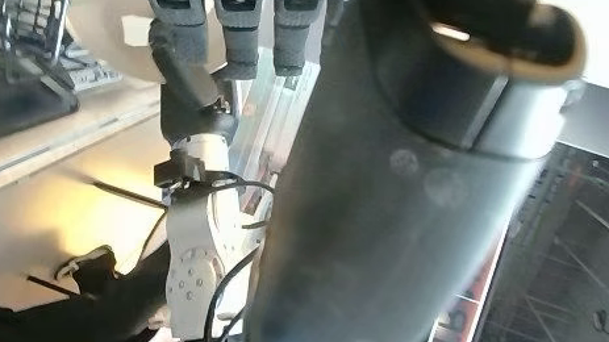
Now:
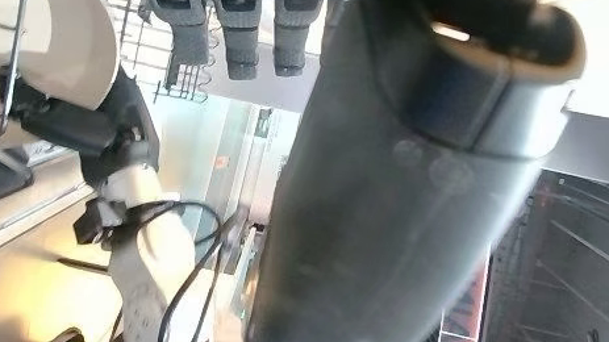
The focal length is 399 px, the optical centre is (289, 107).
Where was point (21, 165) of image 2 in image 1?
[68, 92]
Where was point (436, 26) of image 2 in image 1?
on the gripper
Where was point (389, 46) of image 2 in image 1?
on the gripper
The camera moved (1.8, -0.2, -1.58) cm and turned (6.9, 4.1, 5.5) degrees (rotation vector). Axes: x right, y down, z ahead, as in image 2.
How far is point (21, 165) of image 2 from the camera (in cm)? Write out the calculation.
Same point in image 1: (68, 92)
Lens distortion: small
Corrected for the turn = (68, 92) rotated by (-6.9, -4.1, -5.5) degrees = (29, 164)
Disparity in x = 29 - 21 = 8 px, too small to triangulate
Estimated depth ≈ 54.8 cm
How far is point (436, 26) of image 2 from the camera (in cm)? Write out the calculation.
Same point in image 1: it moves with the camera, so can't triangulate
Estimated depth ≈ 4.8 cm
